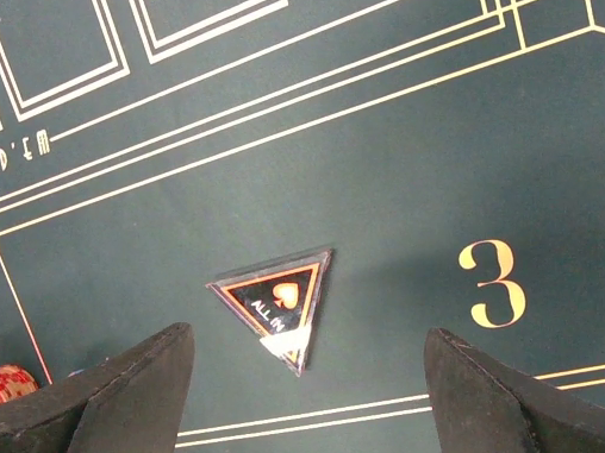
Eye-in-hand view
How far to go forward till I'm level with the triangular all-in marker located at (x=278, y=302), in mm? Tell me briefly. Around 67 millimeters forward.
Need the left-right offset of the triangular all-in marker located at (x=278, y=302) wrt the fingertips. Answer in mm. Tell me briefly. 18 millimeters left.
